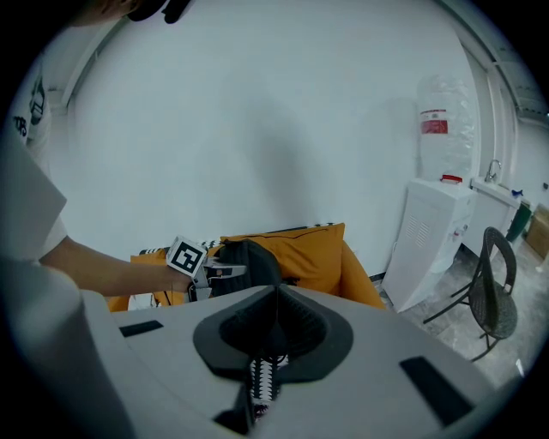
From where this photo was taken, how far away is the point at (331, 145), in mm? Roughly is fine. around 497mm
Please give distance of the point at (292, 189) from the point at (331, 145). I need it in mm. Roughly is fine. around 269mm
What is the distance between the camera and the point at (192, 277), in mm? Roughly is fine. around 235mm
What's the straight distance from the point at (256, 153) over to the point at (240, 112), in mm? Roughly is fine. around 199mm
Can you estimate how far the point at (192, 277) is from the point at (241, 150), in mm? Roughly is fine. around 526mm
